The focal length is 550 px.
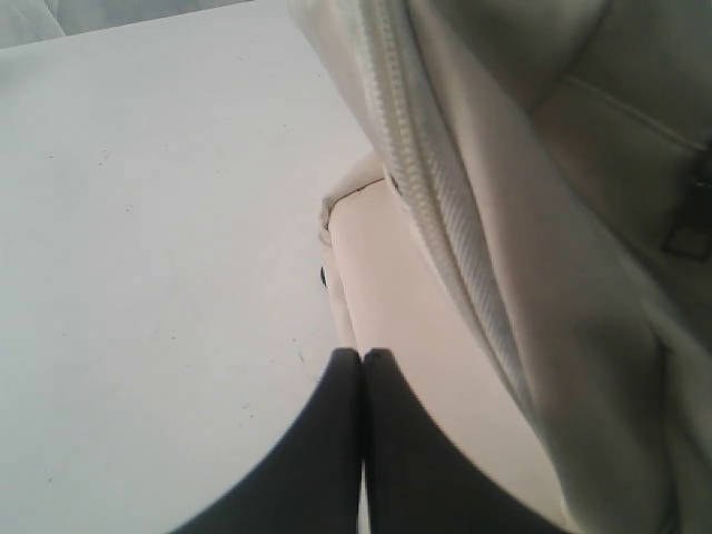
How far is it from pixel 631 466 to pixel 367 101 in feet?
0.337

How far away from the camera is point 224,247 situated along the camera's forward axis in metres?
0.353

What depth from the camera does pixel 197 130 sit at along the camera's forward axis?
1.558 ft

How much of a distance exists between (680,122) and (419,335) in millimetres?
156

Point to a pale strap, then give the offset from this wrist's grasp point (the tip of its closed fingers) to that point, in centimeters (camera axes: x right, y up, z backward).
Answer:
(383, 278), offset (1.3, 1.3, -16.1)

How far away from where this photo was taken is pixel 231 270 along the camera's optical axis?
0.334m

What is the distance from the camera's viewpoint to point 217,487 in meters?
0.233

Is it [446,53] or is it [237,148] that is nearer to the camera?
[446,53]

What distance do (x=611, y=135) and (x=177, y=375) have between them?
0.769ft

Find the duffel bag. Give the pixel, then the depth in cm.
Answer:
[557,255], 10.9 cm

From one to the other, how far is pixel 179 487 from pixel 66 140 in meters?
0.380

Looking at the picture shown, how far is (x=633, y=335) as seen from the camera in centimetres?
11.9

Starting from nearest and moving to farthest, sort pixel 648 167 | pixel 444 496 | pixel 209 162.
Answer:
pixel 444 496
pixel 648 167
pixel 209 162

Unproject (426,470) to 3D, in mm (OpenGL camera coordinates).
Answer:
(9, -30, -73)

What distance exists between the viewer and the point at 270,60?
1.811 feet

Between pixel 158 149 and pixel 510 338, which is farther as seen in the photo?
pixel 158 149

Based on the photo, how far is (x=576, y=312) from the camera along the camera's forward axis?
0.113m

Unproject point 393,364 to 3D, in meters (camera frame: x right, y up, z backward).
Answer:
(0.008, -0.024, -0.107)

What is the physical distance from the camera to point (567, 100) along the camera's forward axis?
0.122 meters
